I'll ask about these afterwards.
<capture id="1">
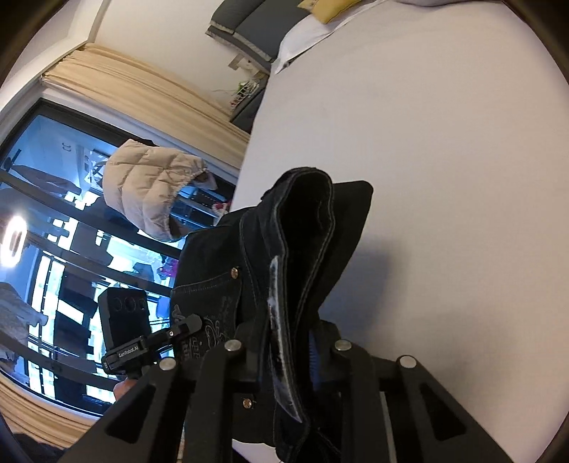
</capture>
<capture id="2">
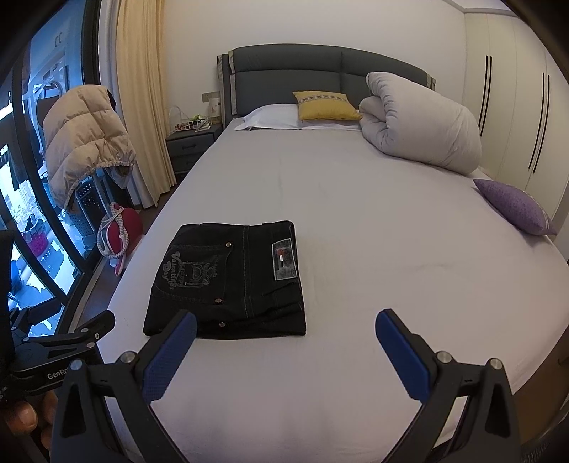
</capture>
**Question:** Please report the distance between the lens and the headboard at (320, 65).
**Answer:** 1.285 metres or so.

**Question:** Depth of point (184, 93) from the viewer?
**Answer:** 1.449 metres.

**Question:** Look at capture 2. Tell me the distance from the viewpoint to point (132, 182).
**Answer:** Roughly 1.275 metres from the viewpoint.

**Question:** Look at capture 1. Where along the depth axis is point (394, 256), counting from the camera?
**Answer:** Roughly 0.191 metres from the viewpoint.

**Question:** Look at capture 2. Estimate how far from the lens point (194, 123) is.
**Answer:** I'd estimate 1.495 metres.

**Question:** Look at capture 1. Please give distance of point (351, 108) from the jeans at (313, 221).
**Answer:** My estimate is 0.327 metres.

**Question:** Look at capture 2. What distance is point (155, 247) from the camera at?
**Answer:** I'd estimate 0.438 metres.

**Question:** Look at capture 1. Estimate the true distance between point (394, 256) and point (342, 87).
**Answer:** Around 0.404 metres, point to point.

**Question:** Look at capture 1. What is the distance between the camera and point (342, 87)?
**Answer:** Somewhere near 0.377 metres.

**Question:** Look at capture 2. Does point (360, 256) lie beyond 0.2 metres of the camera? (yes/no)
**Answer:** Yes

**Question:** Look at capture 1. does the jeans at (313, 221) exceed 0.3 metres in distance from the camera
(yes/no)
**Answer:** No

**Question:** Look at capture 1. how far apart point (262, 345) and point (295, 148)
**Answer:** 0.415 metres

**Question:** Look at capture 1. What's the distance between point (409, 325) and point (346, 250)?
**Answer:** approx 0.104 metres

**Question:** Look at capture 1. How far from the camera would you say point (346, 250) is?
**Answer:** I'd estimate 0.117 metres.

